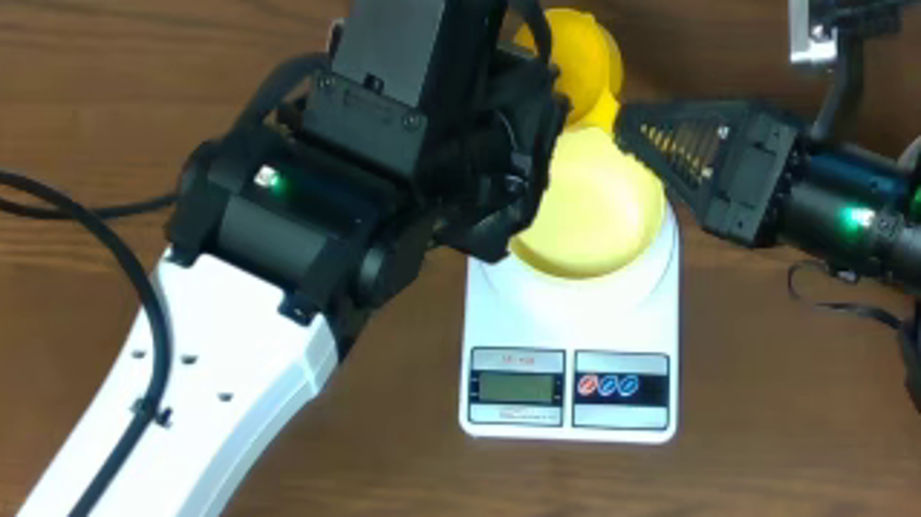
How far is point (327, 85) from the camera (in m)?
0.508
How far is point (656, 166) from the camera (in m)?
0.680
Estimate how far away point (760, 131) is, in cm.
64.2
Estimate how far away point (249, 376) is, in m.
0.449
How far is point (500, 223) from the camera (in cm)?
63.6
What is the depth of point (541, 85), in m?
0.605
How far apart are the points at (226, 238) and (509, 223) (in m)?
0.203
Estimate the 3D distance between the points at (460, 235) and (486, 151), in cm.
6.8
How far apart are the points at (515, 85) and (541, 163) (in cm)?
4.3
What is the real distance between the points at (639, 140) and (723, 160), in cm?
4.8
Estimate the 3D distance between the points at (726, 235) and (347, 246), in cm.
23.3
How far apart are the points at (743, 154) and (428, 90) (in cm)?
20.0
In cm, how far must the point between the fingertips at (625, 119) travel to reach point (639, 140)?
1.6
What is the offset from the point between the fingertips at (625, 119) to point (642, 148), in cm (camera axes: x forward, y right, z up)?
-1.0, 0.8, -1.7
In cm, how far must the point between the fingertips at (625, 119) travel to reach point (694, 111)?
4.2
